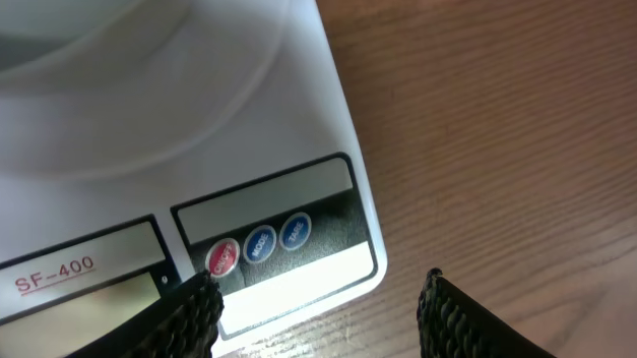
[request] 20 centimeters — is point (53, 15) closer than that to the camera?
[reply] yes
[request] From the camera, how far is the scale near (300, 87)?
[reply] 12.1 centimeters
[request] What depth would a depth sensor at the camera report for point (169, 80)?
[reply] 9.7 centimeters
